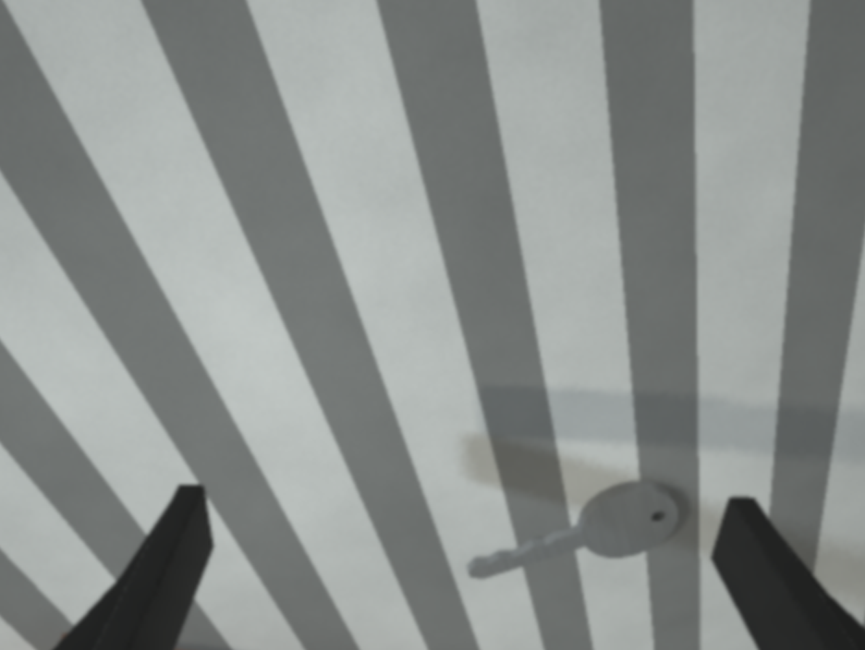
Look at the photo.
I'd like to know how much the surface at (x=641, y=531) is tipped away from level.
1°
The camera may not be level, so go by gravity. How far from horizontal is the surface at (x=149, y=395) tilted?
0°
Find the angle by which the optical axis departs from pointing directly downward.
32°
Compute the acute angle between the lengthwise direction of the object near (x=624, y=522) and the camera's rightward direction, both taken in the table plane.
11°
